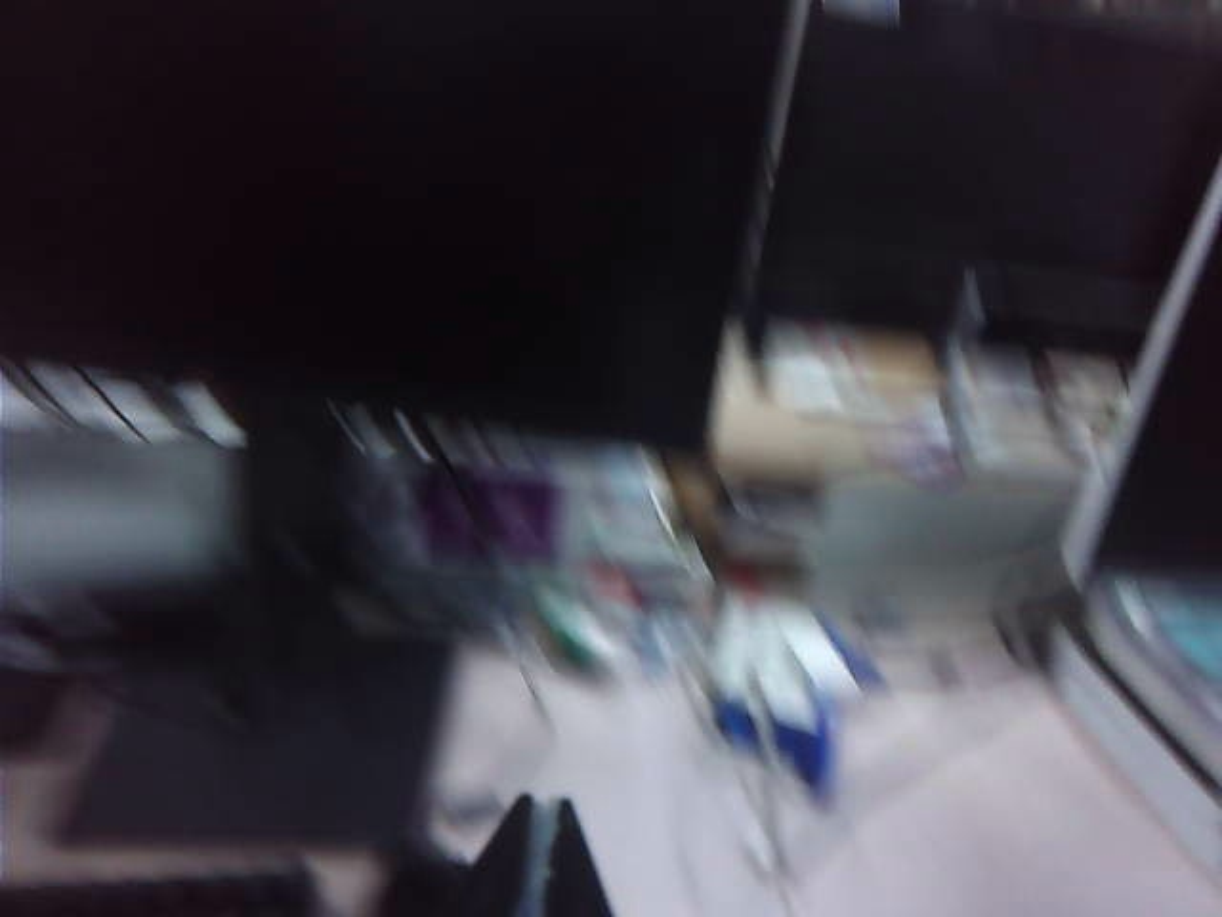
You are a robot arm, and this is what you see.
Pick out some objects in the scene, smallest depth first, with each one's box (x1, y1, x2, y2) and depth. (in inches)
black computer monitor: [0, 0, 787, 449], 17.0 in
black computer monitor: [1065, 166, 1222, 585], 23.1 in
black computer monitor: [756, 0, 1222, 332], 31.1 in

